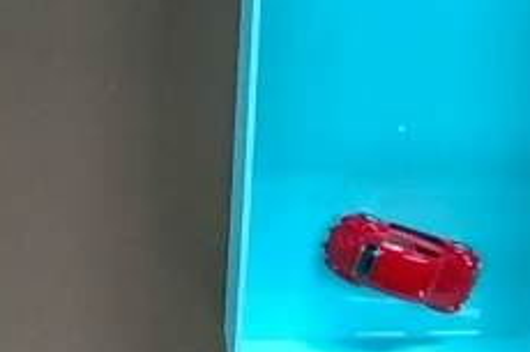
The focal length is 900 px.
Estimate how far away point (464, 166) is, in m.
0.581
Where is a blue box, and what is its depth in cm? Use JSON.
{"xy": [459, 42], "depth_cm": 56.8}
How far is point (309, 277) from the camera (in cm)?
58.1
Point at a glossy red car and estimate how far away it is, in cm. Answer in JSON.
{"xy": [383, 256], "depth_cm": 52.7}
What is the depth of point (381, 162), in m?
0.574
